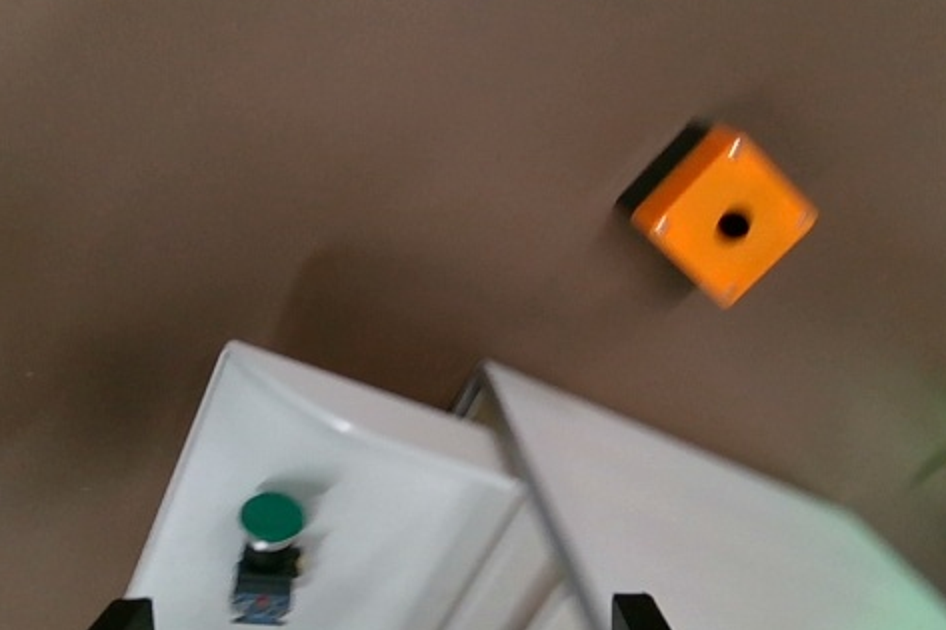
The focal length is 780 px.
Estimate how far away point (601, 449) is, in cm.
48.7
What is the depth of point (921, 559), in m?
0.676
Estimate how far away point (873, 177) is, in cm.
51.7
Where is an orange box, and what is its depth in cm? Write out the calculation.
Location: (713, 203)
Opposite edges: (662, 153), (773, 264)
Apparent span = √((773 - 662)² + (264 - 153)²) = 157 px
True span ≈ 9.5 cm
Depth = focal length · true span / apparent span = 780 · 9.5 / 157 = 47.2 cm
